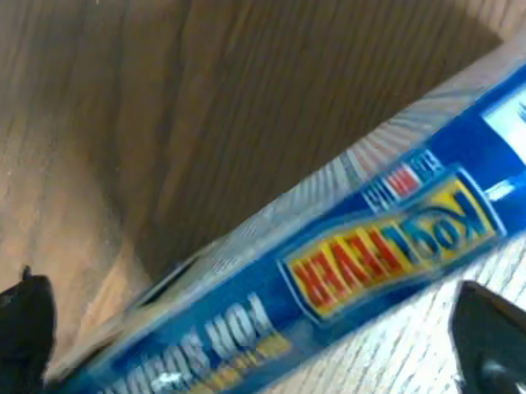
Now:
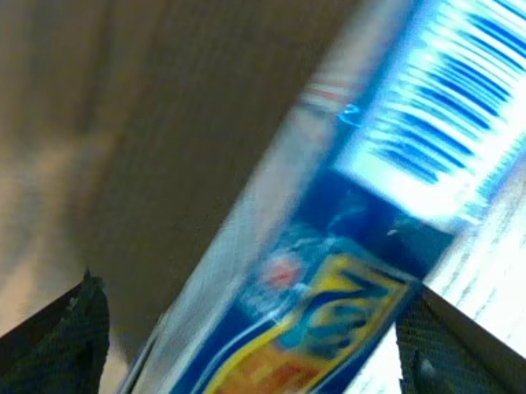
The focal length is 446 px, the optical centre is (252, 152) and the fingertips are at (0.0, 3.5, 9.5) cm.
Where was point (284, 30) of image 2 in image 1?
[339, 37]
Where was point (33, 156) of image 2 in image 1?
[119, 169]
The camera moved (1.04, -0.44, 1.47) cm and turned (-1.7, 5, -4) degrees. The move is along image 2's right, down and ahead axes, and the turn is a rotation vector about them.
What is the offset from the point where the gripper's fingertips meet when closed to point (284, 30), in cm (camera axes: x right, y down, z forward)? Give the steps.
Match in image 1: (339, 37)
Lens distortion: small
Without the rotation = (339, 37) rotated by (1.7, -5, 4) degrees = (308, 29)
Disparity in x = 308 − 284 = 24 px
Pixels from centre = 308 − 252 = 56 px
Depth = (focal length × move right − pixels from centre × move ahead) / disparity = (446 × 1.04 − 56 × 1.47) / 24 = (463.84 − 82.32) / 24 = 381.52 / 24 = 15.9 cm
Right of the camera = (x − centre x) × depth / focal length = (284 − 252) × 15.9 / 446 = 1.1 cm
Down from the camera = (y − centre y) × depth / focal length = (30 − 152) × 15.9 / 446 = -4.3 cm
From the fingertips = (right, down, depth) − fingertips = (1.1, -4.3, 15.9) − (0.0, 3.5, 9.5) = (1.1, -7.8, 6.4) cm
Between the fingers? no
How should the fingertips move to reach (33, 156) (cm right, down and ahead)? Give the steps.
Match in image 1: (119, 169)
Lens distortion: small
Without the rotation = (119, 169) rotated by (1.7, -5, 4) degrees = (75, 145)
Disparity in x = 75 − 33 = 42 px
Pixels from centre = 75 − 252 = -177 px
Depth = (focal length × move right − pixels from centre × move ahead) / disparity = (446 × 1.04 − (-177) × 1.47) / 42 = (463.84 − (-260.19)) / 42 = 724.03 / 42 = 17.2 cm
Right of the camera = (x − centre x) × depth / focal length = (33 − 252) × 17.2 / 446 = -8.4 cm
Down from the camera = (y − centre y) × depth / focal length = (156 − 152) × 17.2 / 446 = 0.2 cm
From the fingertips = (right, down, depth) − fingertips = (-8.4, 0.2, 17.2) − (0.0, 3.5, 9.5) = (-8.4, -3.3, 7.7) cm
Between the fingers? no
